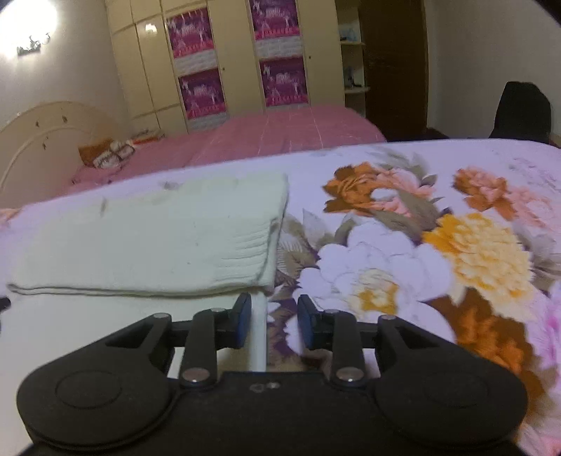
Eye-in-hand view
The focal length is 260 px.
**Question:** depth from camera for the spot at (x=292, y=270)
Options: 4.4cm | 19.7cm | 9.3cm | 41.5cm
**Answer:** 19.7cm

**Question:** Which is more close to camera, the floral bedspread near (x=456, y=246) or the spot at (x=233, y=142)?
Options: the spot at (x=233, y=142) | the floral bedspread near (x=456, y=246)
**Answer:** the floral bedspread near (x=456, y=246)

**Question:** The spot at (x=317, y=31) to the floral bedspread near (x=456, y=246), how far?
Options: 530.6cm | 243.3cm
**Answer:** 243.3cm

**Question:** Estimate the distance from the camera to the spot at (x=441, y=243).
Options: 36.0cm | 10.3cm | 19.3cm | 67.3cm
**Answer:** 19.3cm

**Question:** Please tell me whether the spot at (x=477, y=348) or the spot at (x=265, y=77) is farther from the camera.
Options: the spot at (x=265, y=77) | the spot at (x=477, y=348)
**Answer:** the spot at (x=265, y=77)

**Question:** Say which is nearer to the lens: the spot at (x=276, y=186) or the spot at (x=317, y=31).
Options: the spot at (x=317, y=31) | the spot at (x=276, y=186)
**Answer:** the spot at (x=276, y=186)

